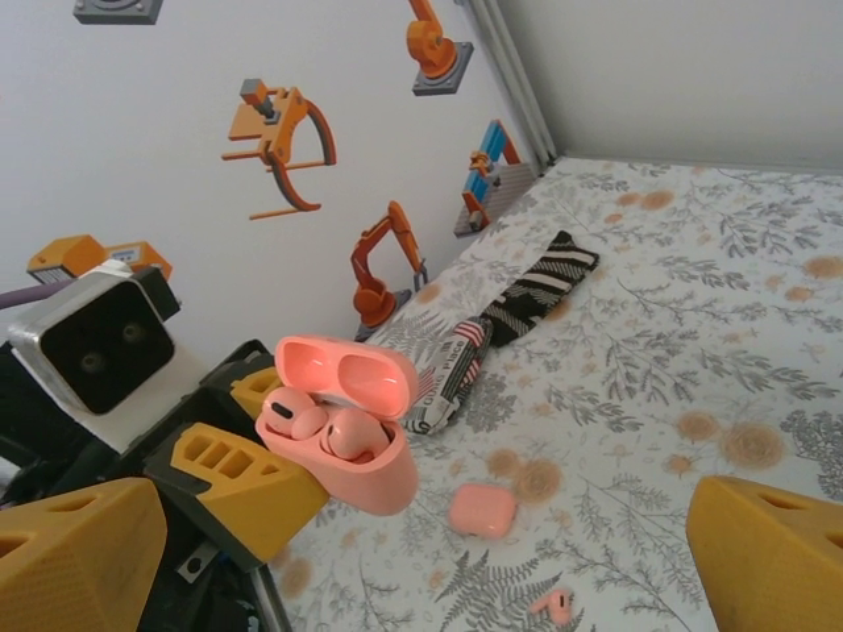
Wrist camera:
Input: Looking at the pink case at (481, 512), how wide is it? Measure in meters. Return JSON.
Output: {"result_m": 0.058}
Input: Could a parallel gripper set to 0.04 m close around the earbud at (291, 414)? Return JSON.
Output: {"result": true}
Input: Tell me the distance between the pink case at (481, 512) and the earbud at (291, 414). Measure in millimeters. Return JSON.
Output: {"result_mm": 327}
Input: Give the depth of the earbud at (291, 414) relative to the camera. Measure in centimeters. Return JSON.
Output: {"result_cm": 16.9}
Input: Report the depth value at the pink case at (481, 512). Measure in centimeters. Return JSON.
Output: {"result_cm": 45.0}
